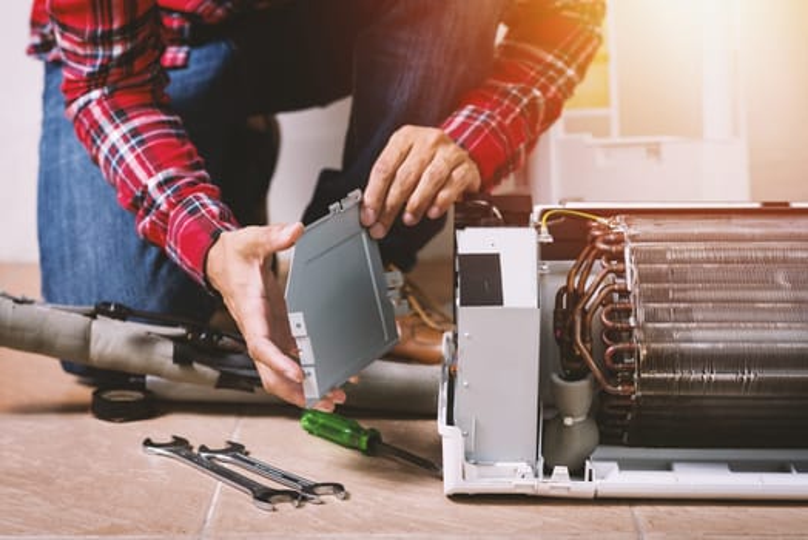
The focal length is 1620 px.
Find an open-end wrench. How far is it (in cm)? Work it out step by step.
Position in the image: (222, 472)
Edge pixels: (147, 438), (296, 505)
Apparent span = sqrt((296 - 147)**2 + (505 - 438)**2) = 163 px
True span ~ 14.4 cm
Depth = focal length * true span / apparent span = 1620 * 14.4 / 163 = 143.1 cm
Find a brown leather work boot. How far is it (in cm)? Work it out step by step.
Position in the image: (420, 327)
Edge pixels: (410, 280), (423, 363)
Apparent span = sqrt((423 - 410)**2 + (363 - 280)**2) = 84 px
True span ~ 9.7 cm
Depth = focal length * true span / apparent span = 1620 * 9.7 / 84 = 187.1 cm
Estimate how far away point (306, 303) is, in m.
1.34
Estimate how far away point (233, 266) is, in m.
1.44
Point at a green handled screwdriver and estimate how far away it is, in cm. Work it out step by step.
Position in the image: (358, 437)
Edge pixels: (303, 415), (441, 471)
Apparent span = sqrt((441 - 303)**2 + (471 - 415)**2) = 149 px
True span ~ 14.0 cm
Depth = focal length * true span / apparent span = 1620 * 14.0 / 149 = 152.2 cm
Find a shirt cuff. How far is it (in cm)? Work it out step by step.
Position in the image: (198, 233)
Edge pixels: (185, 270), (208, 198)
Apparent span = sqrt((208 - 185)**2 + (270 - 198)**2) = 76 px
True span ~ 7.1 cm
Depth = focal length * true span / apparent span = 1620 * 7.1 / 76 = 151.3 cm
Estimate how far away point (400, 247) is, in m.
1.88
